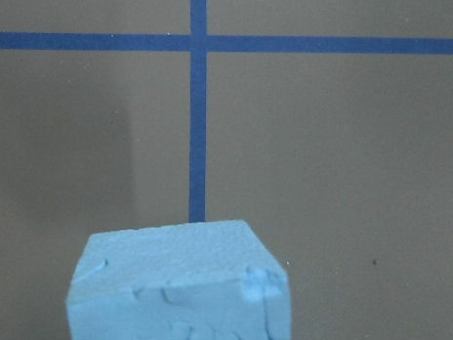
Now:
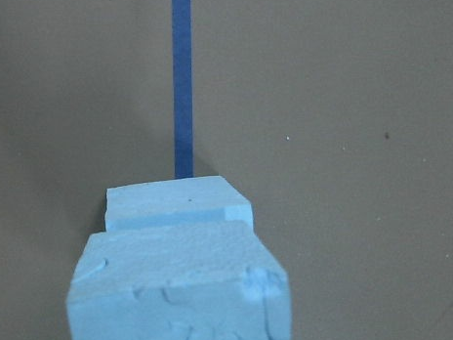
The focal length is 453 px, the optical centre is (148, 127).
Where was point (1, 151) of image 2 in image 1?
[36, 269]
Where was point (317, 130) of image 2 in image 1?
[314, 256]
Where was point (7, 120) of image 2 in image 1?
[42, 242]
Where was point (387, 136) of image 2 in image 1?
[374, 262]
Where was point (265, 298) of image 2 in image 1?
moved
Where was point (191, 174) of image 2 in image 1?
hidden
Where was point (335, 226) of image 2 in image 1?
out of view
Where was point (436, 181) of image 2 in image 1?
[418, 302]
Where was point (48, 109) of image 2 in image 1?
[79, 233]
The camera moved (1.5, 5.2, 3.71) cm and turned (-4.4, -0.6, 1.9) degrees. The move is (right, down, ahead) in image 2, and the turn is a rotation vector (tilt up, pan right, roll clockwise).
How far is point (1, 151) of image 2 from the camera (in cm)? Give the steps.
In image 1: (36, 269)
Lens distortion: small
Without the rotation = (36, 269) rotated by (4.4, 0.6, -1.9) degrees = (47, 235)
Shift in y = 235 - 151 = 84 px
Pixels from centre = 235 - 127 = 108 px
Depth = (focal length * move down - pixels from centre * move ahead) / shift = (453 * 5.2 - 108 * 3.71) / 84 = (2355.6 - 400.68) / 84 = 1954.92 / 84 = 23.3 cm
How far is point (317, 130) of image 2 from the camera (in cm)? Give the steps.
In image 1: (314, 256)
Lens distortion: small
Without the rotation = (314, 256) rotated by (4.4, 0.6, -1.9) degrees = (320, 214)
Shift in y = 214 - 130 = 84 px
Pixels from centre = 214 - 127 = 87 px
Depth = (focal length * move down - pixels from centre * move ahead) / shift = (453 * 5.2 - 87 * 3.71) / 84 = (2355.6 - 322.77) / 84 = 2032.83 / 84 = 24.2 cm
